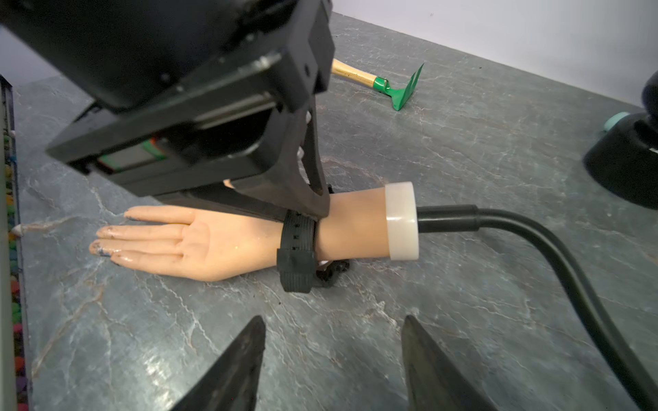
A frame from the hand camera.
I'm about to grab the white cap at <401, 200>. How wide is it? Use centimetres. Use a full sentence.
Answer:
The white cap at <401, 200> measures 1.7 cm across.
